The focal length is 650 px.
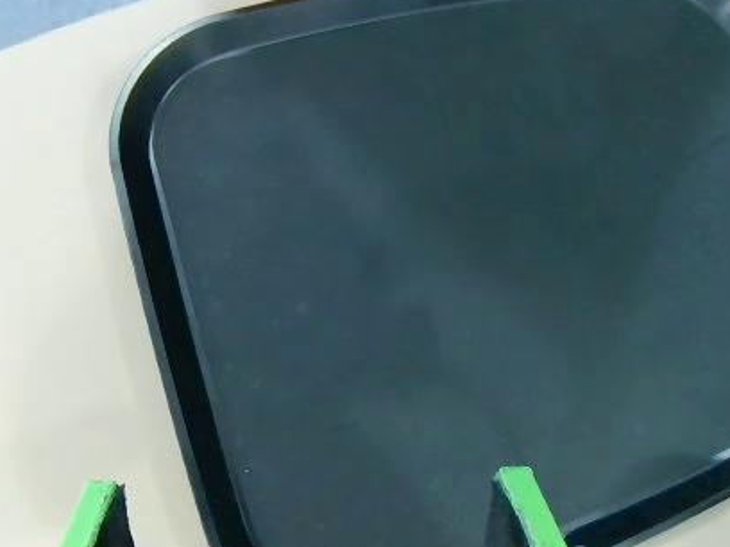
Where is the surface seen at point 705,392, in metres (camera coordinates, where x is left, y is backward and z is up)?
(-0.157, -0.266, -0.052)

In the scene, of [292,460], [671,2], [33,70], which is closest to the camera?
[292,460]

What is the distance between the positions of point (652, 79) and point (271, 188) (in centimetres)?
19.7

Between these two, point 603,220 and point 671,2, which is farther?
point 671,2

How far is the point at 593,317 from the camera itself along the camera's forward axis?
0.871ft

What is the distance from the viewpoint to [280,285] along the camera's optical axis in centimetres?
25.2

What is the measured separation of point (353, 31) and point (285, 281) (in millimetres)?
119

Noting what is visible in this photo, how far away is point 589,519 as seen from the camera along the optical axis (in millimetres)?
248

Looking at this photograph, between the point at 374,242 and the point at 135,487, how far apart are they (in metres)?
0.137

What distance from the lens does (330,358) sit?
249 mm

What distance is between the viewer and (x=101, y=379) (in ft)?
0.786

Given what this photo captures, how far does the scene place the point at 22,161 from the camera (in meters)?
0.253

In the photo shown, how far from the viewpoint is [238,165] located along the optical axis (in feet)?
0.854

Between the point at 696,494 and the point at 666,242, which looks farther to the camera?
the point at 666,242

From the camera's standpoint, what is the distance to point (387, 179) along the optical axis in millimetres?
267

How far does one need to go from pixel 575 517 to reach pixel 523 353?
0.073 metres

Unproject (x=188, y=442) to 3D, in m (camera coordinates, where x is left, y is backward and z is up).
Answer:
(0.063, -0.223, -0.061)

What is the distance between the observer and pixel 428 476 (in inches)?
9.60

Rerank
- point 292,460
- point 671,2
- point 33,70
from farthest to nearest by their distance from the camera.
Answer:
point 671,2 → point 33,70 → point 292,460

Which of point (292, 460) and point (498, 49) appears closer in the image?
point (292, 460)

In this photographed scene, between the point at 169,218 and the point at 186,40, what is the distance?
79 millimetres

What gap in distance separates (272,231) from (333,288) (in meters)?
0.033

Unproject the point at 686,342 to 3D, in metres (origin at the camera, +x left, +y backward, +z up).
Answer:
(-0.146, -0.269, -0.029)
